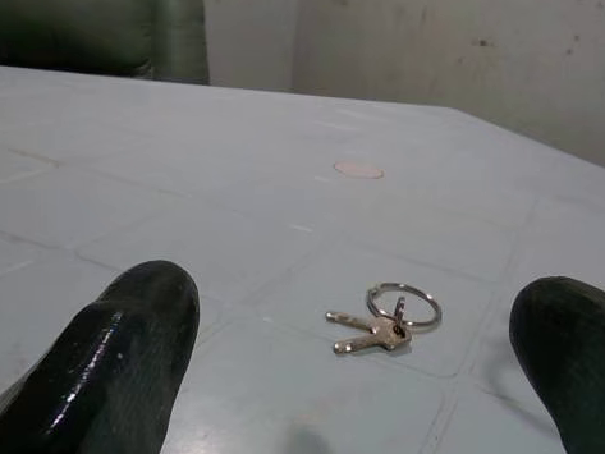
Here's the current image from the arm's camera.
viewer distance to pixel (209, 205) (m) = 0.39
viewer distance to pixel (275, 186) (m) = 0.45
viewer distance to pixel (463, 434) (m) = 0.21
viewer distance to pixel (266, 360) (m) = 0.23
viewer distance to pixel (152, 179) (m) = 0.42
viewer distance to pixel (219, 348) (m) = 0.24
